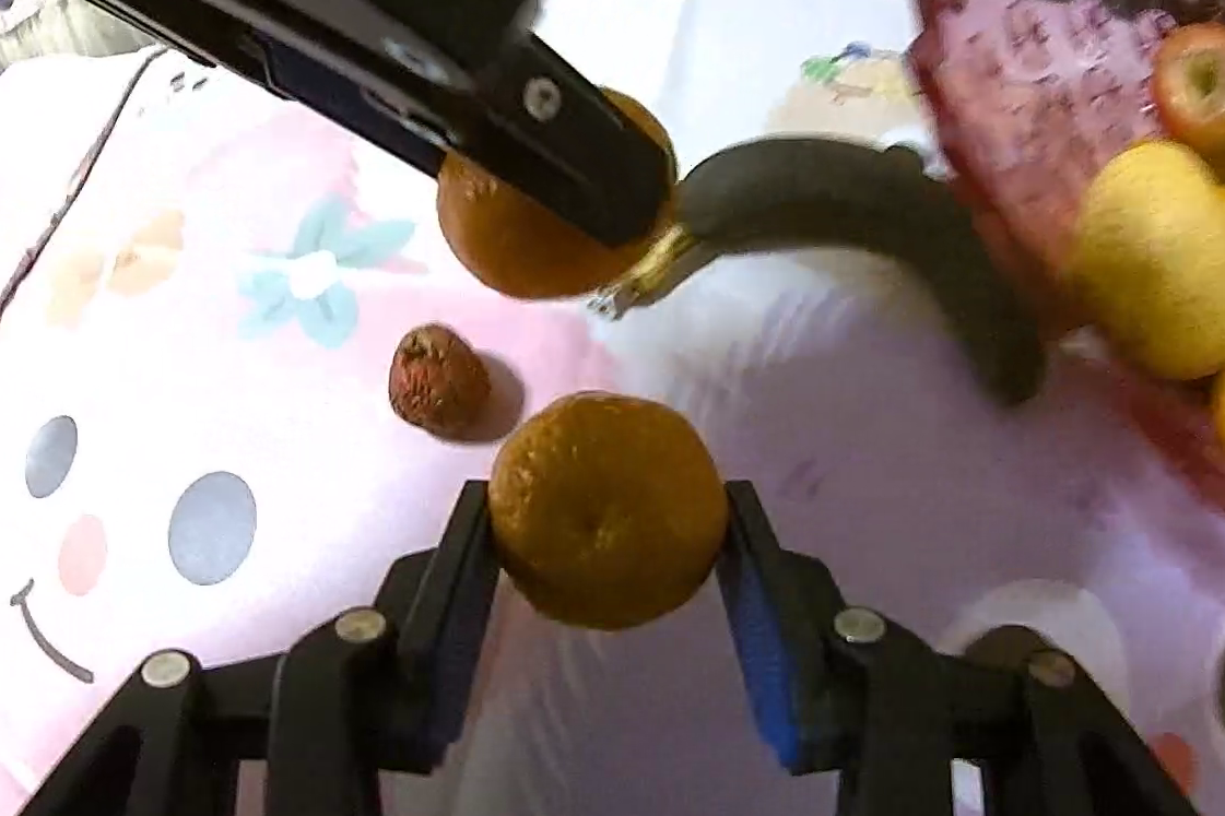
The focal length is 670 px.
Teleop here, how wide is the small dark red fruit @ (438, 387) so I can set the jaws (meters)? around 0.030 m
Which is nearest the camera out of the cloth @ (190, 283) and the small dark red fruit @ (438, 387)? the small dark red fruit
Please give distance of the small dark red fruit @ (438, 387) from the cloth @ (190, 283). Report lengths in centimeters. around 15.6 cm
